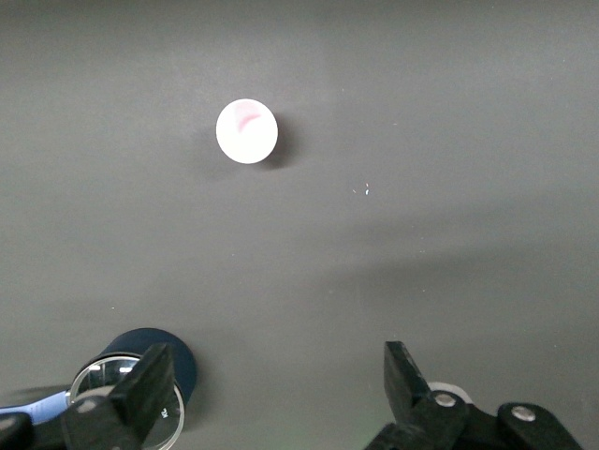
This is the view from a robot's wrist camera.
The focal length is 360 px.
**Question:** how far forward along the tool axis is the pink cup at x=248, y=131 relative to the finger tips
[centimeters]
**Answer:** 33.8 cm.

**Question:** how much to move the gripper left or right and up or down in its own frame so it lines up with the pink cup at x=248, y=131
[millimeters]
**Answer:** Left by 63 mm, up by 164 mm.

